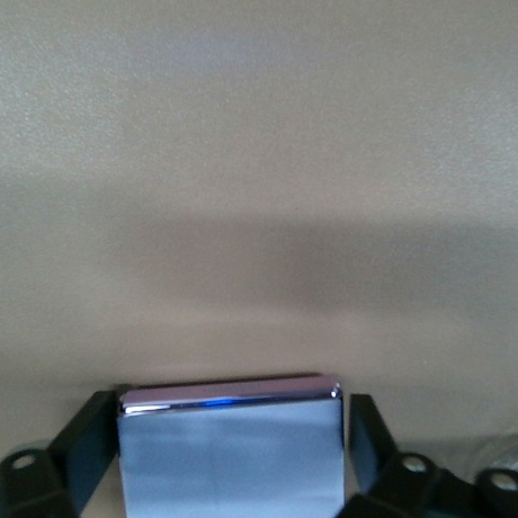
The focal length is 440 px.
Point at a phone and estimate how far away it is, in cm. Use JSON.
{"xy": [252, 449], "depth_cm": 14.3}
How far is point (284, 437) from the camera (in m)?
0.144
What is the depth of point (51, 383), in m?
0.151
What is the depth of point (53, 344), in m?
0.149
